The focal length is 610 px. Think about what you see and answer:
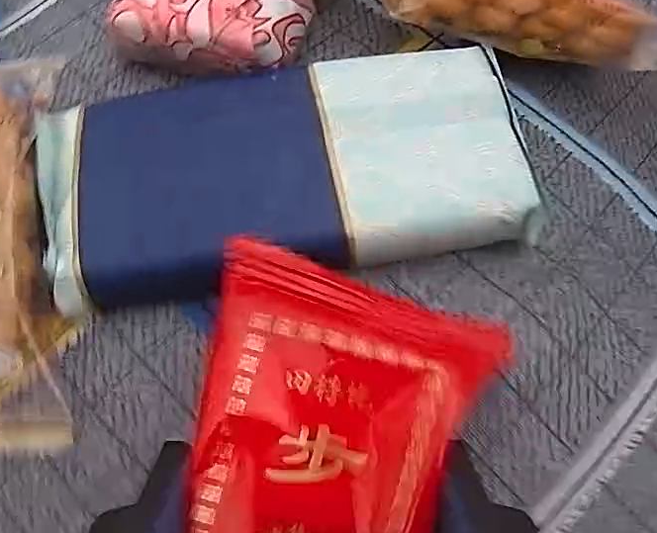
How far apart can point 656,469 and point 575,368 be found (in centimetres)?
3.1

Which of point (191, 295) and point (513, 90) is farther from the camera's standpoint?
point (513, 90)

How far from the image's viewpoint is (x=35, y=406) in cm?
12.3

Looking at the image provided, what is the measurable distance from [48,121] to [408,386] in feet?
0.346

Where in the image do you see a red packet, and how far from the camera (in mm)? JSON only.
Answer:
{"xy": [320, 522], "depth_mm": 98}

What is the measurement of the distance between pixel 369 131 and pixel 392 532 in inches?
3.33

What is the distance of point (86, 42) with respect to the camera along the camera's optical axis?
0.167m

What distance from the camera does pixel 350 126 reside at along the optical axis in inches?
5.31

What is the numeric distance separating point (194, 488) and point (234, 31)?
105mm

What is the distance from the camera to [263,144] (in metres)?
0.133

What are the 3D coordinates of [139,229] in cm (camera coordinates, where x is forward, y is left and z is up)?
(12.4, 4.0, 0.8)

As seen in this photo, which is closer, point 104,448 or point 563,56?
point 104,448

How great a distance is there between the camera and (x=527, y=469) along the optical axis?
0.119m

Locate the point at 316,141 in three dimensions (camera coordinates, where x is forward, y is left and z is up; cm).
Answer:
(13.3, 0.3, 2.8)

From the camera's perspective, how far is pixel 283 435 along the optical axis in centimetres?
10.3

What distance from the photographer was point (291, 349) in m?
0.108

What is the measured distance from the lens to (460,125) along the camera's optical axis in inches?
5.34

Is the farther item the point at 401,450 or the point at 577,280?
the point at 577,280
